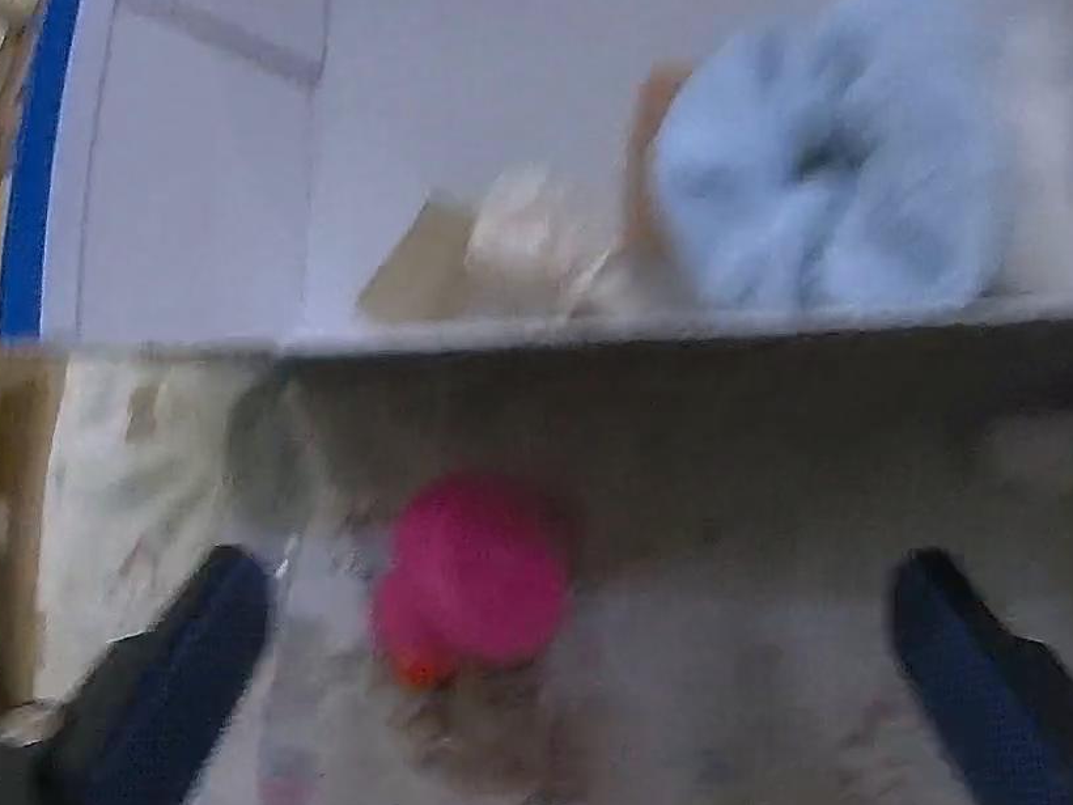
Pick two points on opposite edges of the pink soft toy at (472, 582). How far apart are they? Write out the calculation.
Real size ~ 4.7 cm
Endpoints: (373, 582), (572, 582)
Apparent size = 572 - 373 = 199 px
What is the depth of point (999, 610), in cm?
15.4
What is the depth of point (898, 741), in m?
0.15
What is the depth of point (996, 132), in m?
0.14
